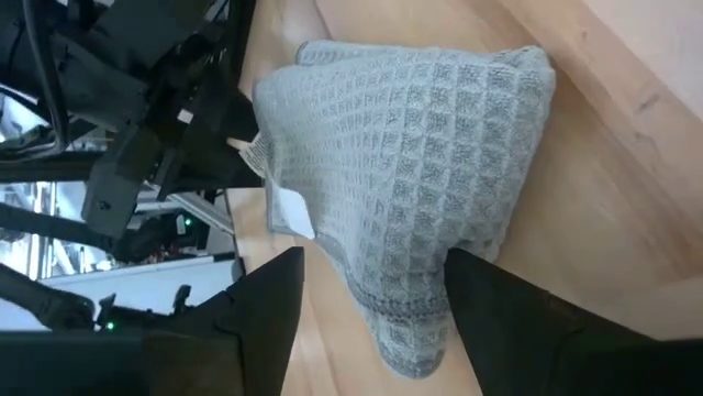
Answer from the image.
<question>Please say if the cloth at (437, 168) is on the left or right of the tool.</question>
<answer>Pretty sure it's right.</answer>
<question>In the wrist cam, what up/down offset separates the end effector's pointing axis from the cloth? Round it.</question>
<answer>It's 3 cm up.</answer>
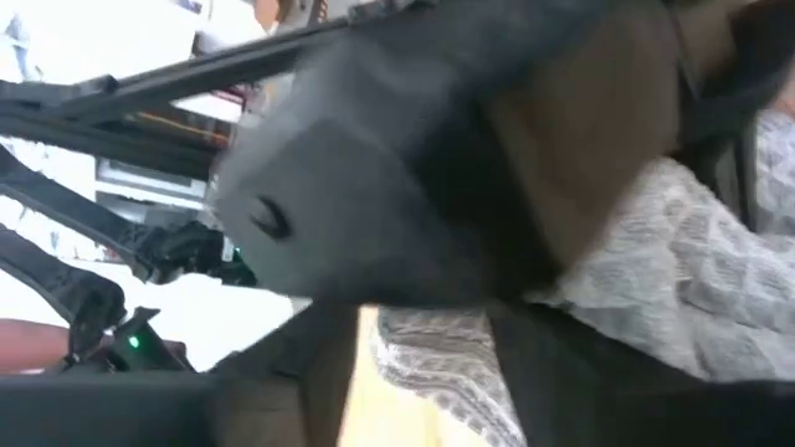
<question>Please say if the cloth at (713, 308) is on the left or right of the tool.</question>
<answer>Pretty sure it's right.</answer>
